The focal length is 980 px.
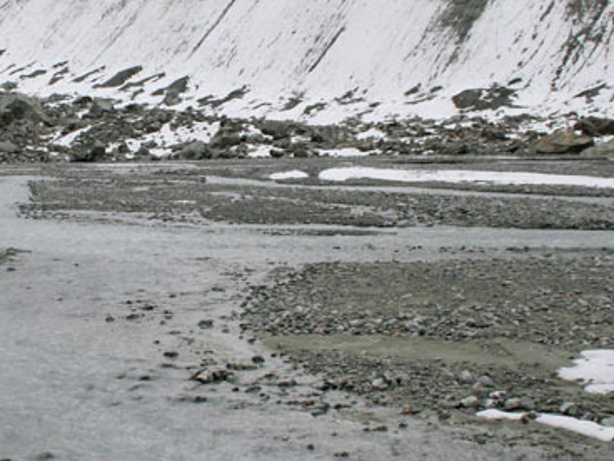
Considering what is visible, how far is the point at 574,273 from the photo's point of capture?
14005mm

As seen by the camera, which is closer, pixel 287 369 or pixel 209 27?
pixel 287 369

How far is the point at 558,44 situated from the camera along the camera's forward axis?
139ft

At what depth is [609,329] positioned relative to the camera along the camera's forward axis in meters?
10.7

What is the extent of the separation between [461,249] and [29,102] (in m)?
34.3

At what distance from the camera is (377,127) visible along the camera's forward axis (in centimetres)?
4006

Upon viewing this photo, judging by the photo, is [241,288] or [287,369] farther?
[241,288]

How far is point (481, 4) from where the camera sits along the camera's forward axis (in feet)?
150

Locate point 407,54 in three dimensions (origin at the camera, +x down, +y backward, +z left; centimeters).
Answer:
(-786, -4530, -431)

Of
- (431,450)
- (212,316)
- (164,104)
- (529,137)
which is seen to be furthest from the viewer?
(164,104)

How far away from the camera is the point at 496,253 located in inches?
637

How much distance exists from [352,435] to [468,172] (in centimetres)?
2083

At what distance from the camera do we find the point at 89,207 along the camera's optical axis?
23.8 metres

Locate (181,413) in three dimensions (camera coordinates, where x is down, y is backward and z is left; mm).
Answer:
(1528, -8140, 1058)

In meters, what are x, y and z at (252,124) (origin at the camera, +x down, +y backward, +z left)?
(-4.51, -41.94, 2.38)

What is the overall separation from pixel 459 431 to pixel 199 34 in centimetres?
4673

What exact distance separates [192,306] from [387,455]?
548 cm

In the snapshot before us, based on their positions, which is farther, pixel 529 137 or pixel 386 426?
pixel 529 137

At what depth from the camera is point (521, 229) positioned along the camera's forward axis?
63.1ft

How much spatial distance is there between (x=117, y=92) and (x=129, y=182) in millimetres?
21695

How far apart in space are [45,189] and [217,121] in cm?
1606

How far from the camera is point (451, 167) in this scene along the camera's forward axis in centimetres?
2973

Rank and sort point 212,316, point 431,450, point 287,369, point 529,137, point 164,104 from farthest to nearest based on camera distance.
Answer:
point 164,104
point 529,137
point 212,316
point 287,369
point 431,450
